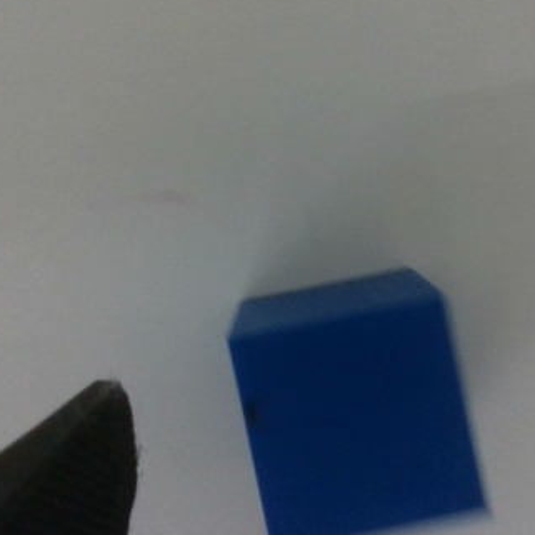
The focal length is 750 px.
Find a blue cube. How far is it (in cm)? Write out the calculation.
Location: (344, 359)
Edges: (247, 427), (458, 385)
Size in the image = √((458 − 247)² + (427 − 385)²) = 215 px
Actual size ≈ 4.6 cm
Depth = focal length × actual size / size in the image = 750 × 4.6 / 215 = 16.0 cm
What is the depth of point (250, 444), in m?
0.163
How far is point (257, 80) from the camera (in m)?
0.206
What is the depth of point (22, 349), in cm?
20.7
